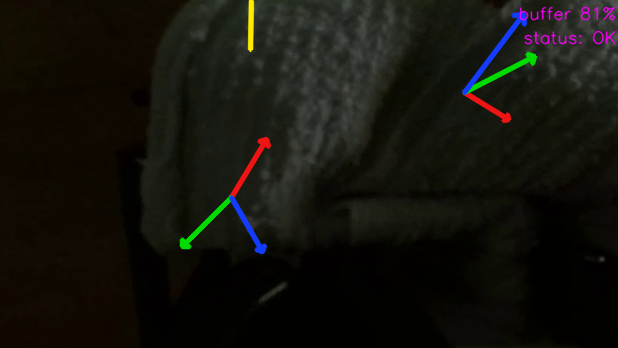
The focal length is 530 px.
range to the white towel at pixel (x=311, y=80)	105 millimetres
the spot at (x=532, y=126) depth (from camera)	108 millimetres
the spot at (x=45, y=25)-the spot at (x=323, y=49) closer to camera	the spot at (x=323, y=49)
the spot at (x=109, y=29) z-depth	258 millimetres
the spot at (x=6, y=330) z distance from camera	290 millimetres
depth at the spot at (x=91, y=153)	270 millimetres
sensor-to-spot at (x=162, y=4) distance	255 millimetres
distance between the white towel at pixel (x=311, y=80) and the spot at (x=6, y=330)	262 millimetres
